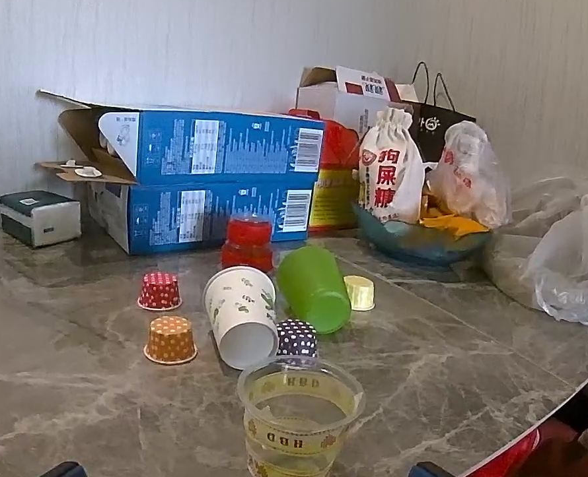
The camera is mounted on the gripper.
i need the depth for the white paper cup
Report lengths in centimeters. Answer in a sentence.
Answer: I'd say 42.1 cm.
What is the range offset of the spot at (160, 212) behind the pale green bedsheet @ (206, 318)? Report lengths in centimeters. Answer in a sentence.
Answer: I don't see the pale green bedsheet anywhere in the frame.
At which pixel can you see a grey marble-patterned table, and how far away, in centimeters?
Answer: (35, 388), 35.3 cm
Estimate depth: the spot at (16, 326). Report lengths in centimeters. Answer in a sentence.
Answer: That's 44.8 cm.
